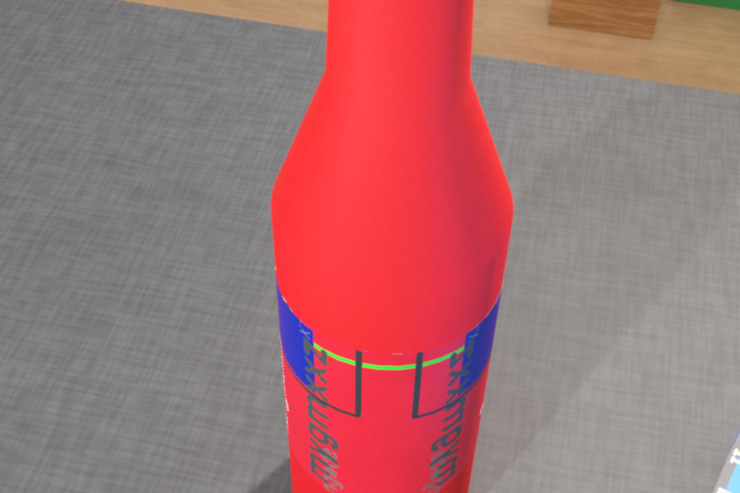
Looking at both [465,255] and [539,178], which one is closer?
[465,255]

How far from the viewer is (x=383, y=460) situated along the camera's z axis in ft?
0.988

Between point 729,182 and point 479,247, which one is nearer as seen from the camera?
point 479,247

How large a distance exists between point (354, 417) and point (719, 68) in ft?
5.933

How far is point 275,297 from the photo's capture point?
42.5cm

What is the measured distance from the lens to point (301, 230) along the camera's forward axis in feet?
0.823

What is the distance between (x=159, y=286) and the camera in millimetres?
428

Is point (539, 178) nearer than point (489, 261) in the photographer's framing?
No

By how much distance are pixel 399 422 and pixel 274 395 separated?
115mm

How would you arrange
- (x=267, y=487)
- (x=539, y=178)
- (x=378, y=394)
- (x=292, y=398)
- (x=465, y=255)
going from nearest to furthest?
(x=465, y=255), (x=378, y=394), (x=292, y=398), (x=267, y=487), (x=539, y=178)

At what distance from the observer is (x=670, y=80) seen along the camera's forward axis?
6.289 ft

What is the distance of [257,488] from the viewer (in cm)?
36.8

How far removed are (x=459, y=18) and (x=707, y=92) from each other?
0.331 metres

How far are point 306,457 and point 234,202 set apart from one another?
6.52 inches

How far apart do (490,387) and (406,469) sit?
0.098m

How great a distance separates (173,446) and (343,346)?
13.7 centimetres

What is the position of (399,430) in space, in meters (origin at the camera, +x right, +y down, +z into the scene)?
(0.008, 0.049, 0.290)

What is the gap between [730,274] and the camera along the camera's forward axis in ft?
1.431

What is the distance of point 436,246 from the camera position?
0.799 ft

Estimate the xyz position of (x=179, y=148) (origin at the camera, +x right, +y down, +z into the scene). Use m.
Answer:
(-0.085, -0.044, 0.481)

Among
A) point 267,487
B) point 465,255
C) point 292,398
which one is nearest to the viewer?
point 465,255

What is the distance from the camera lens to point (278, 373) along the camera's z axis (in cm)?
40.0

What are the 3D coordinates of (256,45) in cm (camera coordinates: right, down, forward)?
(-5.6, -9.9, 53.2)
